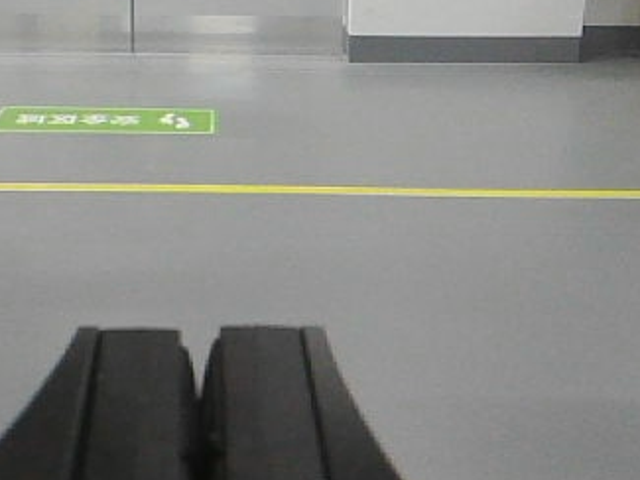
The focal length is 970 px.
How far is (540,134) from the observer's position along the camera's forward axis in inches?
128.21

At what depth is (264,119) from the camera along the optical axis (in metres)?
3.282

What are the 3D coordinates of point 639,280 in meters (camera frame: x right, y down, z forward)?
(0.700, 0.081, 2.325)

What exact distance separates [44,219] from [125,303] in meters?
0.496

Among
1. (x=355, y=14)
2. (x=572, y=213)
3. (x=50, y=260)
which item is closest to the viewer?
(x=50, y=260)

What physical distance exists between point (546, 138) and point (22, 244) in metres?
1.753

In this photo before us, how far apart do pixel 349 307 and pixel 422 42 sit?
2202 millimetres

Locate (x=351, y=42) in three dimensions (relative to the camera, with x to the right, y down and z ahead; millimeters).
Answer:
(137, -822, 4037)

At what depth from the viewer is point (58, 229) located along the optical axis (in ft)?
7.813

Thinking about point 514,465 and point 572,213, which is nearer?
point 514,465

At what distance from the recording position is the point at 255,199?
103.63 inches

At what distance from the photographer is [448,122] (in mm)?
3326

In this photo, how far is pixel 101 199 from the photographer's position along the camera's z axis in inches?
101.21

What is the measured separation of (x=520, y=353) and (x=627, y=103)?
1.916 m

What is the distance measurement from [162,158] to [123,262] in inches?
27.87

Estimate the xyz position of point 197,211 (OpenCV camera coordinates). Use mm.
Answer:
(-317, -72, 2539)

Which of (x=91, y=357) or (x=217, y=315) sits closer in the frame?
(x=91, y=357)

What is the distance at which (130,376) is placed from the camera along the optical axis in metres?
0.113

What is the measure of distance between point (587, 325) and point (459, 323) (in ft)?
0.852

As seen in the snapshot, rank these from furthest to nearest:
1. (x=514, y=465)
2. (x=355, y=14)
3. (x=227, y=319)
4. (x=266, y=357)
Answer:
(x=355, y=14) > (x=227, y=319) > (x=514, y=465) > (x=266, y=357)

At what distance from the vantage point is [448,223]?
2.563 meters

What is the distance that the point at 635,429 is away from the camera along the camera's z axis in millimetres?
1802

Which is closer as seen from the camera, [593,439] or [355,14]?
[593,439]
